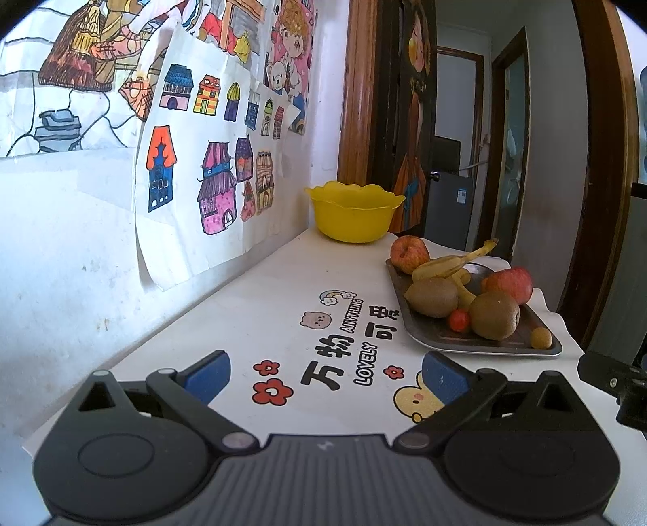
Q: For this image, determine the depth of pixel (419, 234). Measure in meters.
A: 1.624 m
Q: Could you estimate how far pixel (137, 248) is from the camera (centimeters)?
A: 22.5 cm
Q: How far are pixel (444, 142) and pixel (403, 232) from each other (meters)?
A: 1.361 m
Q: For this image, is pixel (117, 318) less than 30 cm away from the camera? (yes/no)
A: Yes
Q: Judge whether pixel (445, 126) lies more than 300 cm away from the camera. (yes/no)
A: No
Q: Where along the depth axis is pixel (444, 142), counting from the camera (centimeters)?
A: 212.8 cm
